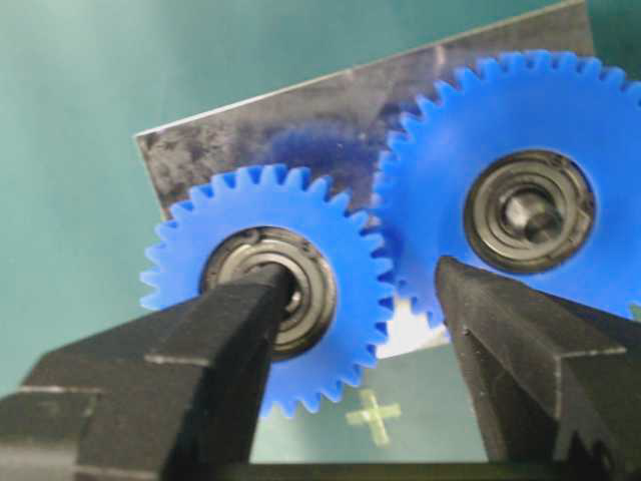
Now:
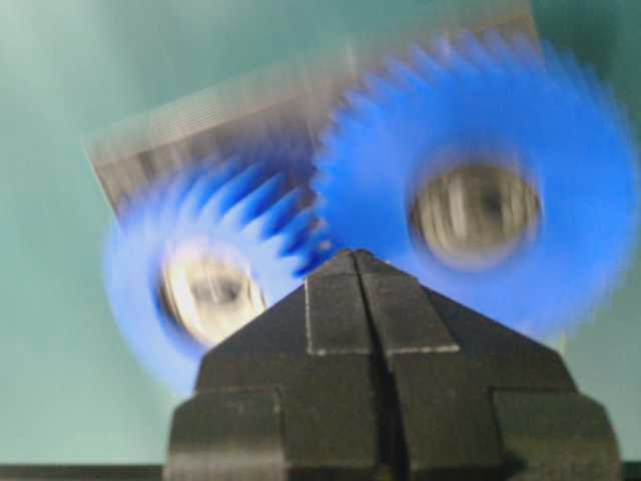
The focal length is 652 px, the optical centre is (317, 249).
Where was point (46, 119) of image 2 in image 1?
[89, 130]
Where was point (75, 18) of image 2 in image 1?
[129, 35]
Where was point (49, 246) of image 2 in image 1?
[78, 254]
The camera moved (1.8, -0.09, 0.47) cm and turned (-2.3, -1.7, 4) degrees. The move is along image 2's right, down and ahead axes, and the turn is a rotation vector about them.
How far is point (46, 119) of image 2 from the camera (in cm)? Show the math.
Match in image 1: (89, 130)
Lens distortion: small
Without the rotation = (89, 130) rotated by (2.3, 1.7, -4) degrees = (100, 120)
Disparity in x = 100 - 46 = 54 px
Pixels from centre = 100 - 317 = -217 px
Depth = (focal length * move right - pixels from centre * move ahead) / disparity = (652 * 1.8 - (-217) * 0.47) / 54 = (1173.6 - (-101.99)) / 54 = 1275.59 / 54 = 23.6 cm
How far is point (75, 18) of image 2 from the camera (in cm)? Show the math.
Match in image 1: (129, 35)
Lens distortion: small
Without the rotation = (129, 35) rotated by (2.3, 1.7, -4) degrees = (132, 21)
Disparity in x = 132 - 75 = 57 px
Pixels from centre = 132 - 317 = -185 px
Depth = (focal length * move right - pixels from centre * move ahead) / disparity = (652 * 1.8 - (-185) * 0.47) / 57 = (1173.6 - (-86.95)) / 57 = 1260.55 / 57 = 22.1 cm
